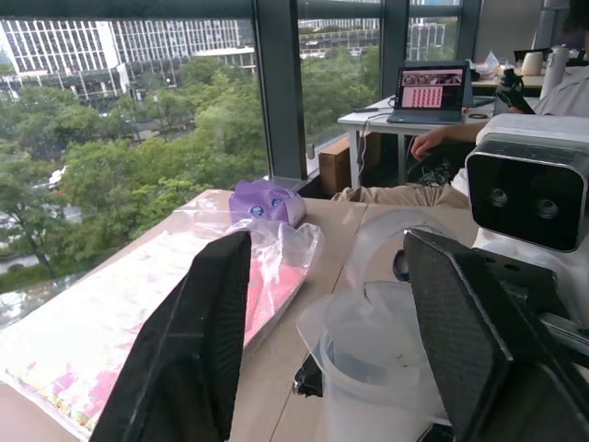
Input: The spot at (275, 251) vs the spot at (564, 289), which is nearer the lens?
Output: the spot at (564, 289)
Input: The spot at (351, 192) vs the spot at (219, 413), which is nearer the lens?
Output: the spot at (219, 413)
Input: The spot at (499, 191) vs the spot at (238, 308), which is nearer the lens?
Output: the spot at (238, 308)
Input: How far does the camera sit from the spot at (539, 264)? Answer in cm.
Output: 14.5 cm
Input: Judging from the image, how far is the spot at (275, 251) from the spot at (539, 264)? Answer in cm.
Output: 41.5 cm
